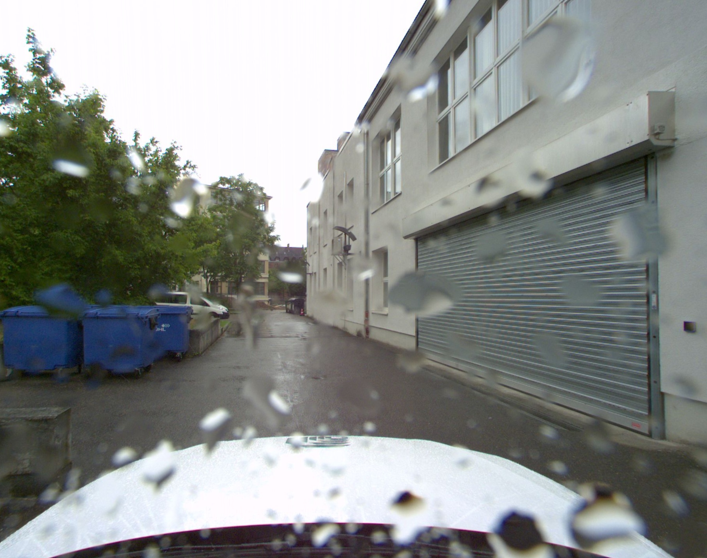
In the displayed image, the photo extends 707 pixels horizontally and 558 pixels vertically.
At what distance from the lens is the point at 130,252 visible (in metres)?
11.4

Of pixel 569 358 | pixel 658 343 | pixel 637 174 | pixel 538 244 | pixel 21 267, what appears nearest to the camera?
pixel 658 343

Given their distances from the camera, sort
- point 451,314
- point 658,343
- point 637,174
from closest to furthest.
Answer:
point 658,343 < point 637,174 < point 451,314

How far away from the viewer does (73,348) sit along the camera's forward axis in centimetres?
657

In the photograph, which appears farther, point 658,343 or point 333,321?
point 333,321

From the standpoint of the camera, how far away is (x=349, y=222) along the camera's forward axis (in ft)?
59.1

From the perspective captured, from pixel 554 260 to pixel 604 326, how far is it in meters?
1.23

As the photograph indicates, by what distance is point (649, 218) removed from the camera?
186 inches

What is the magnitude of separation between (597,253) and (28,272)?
1326cm

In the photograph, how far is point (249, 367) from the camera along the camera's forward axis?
327 inches

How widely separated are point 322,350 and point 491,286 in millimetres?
5517

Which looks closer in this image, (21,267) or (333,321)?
(21,267)

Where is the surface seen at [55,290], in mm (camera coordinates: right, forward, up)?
(-8396, 9800, -321)

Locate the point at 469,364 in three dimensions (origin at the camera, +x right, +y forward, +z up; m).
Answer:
(2.35, 8.19, -1.76)

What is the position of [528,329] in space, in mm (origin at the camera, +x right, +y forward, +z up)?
(2829, 6602, -838)

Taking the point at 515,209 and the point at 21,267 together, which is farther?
the point at 21,267

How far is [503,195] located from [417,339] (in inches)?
195

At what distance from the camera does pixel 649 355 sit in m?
4.68

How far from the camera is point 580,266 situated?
5.65 meters

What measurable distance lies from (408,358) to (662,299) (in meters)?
6.08

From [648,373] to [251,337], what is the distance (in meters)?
12.9

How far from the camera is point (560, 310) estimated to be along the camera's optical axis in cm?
595

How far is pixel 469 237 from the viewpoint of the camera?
833 cm
